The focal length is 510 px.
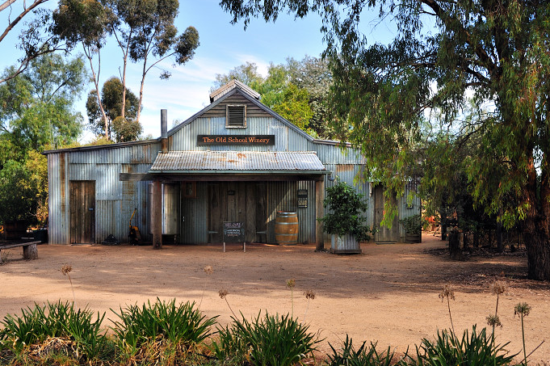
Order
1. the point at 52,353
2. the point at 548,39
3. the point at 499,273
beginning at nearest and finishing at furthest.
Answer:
the point at 52,353 → the point at 548,39 → the point at 499,273

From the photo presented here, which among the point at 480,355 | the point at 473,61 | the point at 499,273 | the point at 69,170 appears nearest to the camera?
the point at 480,355

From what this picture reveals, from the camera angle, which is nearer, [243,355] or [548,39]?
[243,355]

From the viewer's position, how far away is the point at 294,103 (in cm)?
3330

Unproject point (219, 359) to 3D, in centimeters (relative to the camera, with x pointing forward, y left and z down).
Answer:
(453, 50, 157)

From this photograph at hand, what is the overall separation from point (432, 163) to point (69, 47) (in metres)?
18.0

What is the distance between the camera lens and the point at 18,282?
9866mm

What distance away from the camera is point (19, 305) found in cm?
737

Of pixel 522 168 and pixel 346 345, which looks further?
pixel 522 168

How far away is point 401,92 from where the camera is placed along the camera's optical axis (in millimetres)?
8826

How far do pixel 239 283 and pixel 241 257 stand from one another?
4.74 m

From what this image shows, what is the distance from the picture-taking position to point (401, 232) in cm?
1926

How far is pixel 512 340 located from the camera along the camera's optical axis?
563 cm

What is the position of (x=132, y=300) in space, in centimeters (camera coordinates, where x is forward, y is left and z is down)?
(789, 221, 183)

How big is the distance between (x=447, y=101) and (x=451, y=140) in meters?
1.00

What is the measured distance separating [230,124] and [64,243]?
7.41m

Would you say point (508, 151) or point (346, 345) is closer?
point (346, 345)

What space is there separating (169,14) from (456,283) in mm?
32247

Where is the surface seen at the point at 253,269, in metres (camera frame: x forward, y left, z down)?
(11.98, 0.51, 2.03)

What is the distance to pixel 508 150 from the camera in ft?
26.6

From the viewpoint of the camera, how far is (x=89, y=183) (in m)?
18.6

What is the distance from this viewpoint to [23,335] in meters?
4.78

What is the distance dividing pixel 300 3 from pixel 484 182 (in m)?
4.94
